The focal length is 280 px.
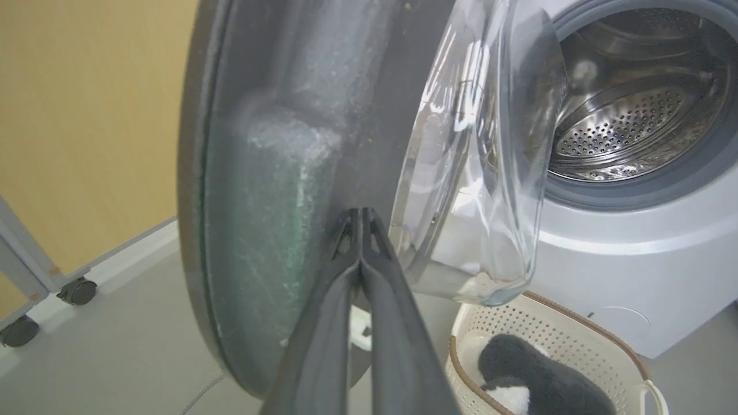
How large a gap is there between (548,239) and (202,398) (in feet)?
2.356

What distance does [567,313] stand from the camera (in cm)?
51.1

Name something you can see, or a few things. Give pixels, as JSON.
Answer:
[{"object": "door", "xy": [277, 144]}]

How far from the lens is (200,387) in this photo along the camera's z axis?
0.521 metres

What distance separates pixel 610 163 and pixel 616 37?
196 mm

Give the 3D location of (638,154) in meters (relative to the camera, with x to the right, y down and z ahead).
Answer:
(0.442, -0.074, 0.431)

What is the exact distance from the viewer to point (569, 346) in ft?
1.702

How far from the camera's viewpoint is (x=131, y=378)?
1.721 ft

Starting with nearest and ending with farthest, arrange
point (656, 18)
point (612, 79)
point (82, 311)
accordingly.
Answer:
point (656, 18), point (612, 79), point (82, 311)

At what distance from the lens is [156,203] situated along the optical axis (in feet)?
2.321

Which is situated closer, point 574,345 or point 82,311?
point 574,345

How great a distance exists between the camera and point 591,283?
1.762 ft

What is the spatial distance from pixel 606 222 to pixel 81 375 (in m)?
1.030

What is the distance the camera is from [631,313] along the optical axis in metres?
0.527

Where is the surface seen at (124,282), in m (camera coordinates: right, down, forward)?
(-0.610, 0.210, 0.696)

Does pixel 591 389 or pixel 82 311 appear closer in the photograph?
pixel 591 389

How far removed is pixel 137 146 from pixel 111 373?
1.561 ft

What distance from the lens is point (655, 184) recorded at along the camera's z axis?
1.393 feet
